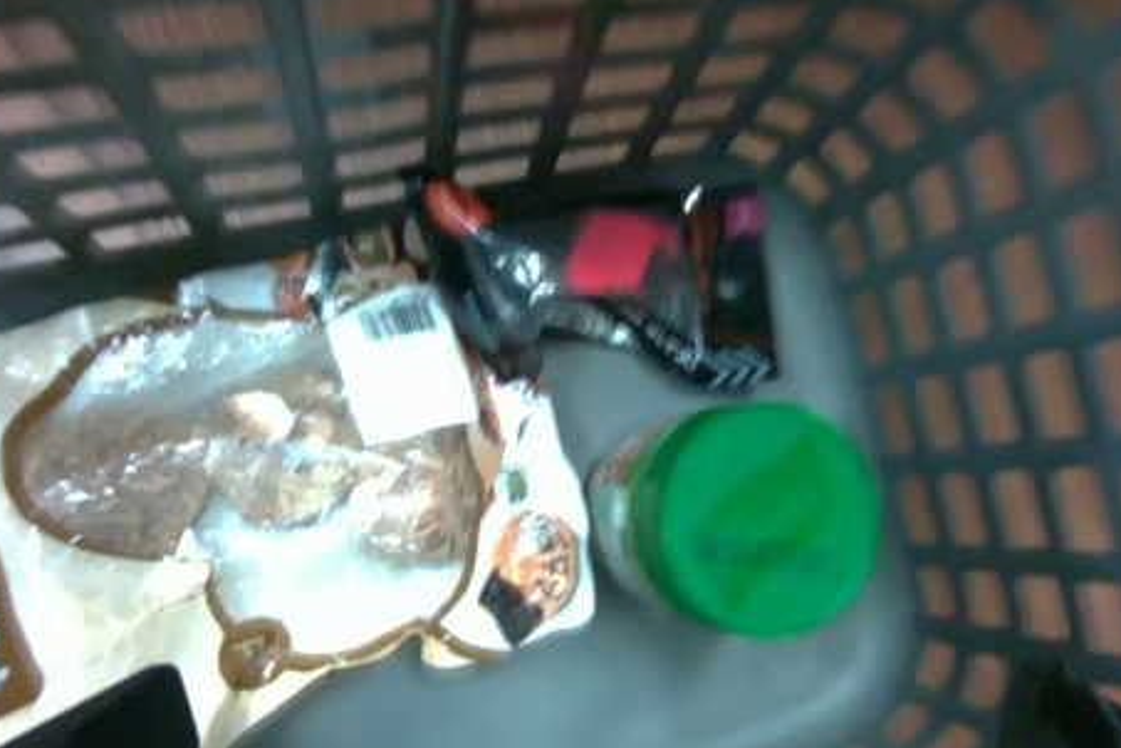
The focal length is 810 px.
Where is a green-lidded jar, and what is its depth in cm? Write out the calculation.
Pixel: (733, 499)
Endpoints: (734, 407), (734, 632)
Size in the image = 632 - 407 = 225 px
True size ≈ 6.0 cm
Depth = focal length * true size / size in the image = 810 * 6.0 / 225 = 21.6 cm
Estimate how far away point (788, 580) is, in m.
0.22
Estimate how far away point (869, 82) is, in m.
0.25
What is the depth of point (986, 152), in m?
0.24
